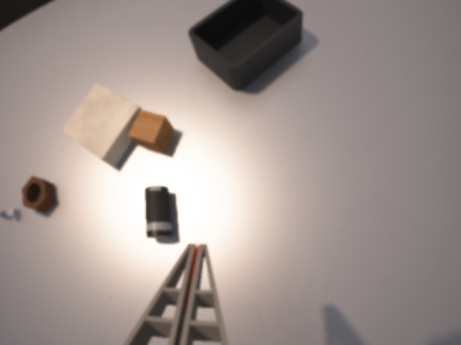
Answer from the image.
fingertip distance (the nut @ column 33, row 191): 31cm
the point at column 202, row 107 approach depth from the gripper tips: 24cm
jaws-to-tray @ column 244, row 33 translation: right: 2cm; up: 5cm; forward: 31cm
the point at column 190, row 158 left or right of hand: left
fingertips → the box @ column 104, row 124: 25cm
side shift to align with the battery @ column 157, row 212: left: 6cm
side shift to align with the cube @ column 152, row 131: left: 8cm
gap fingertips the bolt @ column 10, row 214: 33cm
